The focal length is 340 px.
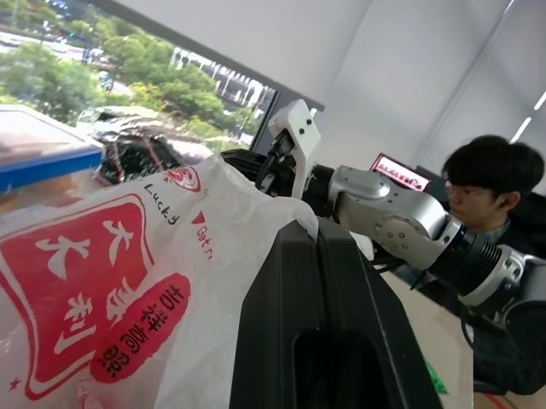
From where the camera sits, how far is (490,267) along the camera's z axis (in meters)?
0.287

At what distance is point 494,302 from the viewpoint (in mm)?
289

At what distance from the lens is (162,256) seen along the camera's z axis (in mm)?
137

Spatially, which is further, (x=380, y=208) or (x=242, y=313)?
(x=380, y=208)

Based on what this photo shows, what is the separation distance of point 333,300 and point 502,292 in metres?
0.291

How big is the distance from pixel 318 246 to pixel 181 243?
0.249ft

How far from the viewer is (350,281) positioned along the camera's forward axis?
0.066m

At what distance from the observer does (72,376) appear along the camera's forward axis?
0.414 feet

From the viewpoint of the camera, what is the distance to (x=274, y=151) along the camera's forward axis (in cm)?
31.8

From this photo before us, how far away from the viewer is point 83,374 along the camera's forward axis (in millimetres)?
128

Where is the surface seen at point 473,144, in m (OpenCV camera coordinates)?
(0.541, -0.168, 0.920)

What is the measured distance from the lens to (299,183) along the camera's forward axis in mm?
328

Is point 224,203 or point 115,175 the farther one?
point 115,175

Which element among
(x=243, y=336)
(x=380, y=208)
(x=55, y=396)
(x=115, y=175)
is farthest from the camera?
(x=115, y=175)

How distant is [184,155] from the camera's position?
636mm

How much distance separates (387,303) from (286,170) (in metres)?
0.276

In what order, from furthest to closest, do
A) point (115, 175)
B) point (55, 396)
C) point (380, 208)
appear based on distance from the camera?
point (115, 175)
point (380, 208)
point (55, 396)

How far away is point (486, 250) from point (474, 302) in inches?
1.88

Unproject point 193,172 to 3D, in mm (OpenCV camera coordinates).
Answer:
(-35, -15, 148)

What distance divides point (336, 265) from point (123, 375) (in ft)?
0.343

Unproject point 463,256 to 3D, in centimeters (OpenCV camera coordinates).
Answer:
(16.3, 4.4, 29.2)

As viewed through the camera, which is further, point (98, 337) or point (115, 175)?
point (115, 175)

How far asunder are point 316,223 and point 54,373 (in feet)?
0.371
